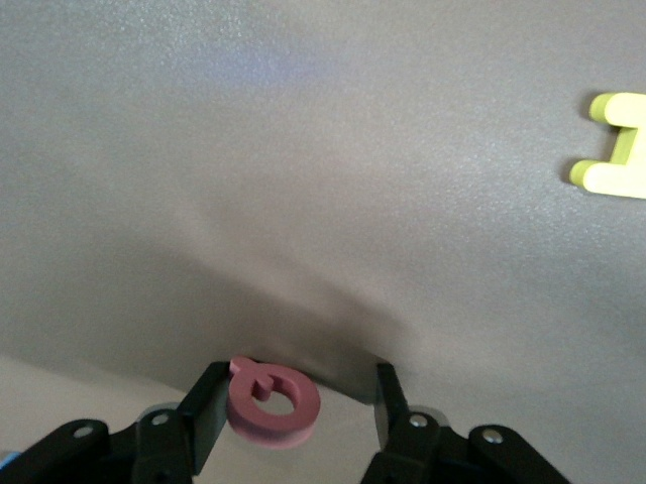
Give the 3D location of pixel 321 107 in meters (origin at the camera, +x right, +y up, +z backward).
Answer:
(-0.001, 0.044, -0.123)

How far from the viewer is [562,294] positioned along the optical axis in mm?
142

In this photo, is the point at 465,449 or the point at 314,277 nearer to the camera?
the point at 465,449

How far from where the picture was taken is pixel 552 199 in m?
0.13

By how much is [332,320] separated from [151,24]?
0.368 ft

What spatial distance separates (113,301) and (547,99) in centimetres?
16.4

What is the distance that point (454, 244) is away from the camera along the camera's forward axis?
0.447ft

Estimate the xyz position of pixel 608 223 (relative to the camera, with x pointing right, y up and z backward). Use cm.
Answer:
(9.7, 0.8, -13.4)

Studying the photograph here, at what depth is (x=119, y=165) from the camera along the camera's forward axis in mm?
128

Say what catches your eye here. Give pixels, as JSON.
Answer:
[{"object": "pink rounded letter", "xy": [273, 401]}]

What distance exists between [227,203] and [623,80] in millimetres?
131

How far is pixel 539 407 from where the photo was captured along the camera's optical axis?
6.17 inches

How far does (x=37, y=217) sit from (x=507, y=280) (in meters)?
0.17

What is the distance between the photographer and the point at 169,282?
0.14 meters

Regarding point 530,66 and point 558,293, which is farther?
point 558,293

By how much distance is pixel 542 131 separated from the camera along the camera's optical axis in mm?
125

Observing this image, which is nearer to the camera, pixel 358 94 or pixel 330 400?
pixel 358 94

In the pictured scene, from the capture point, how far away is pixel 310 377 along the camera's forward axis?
15.3 centimetres
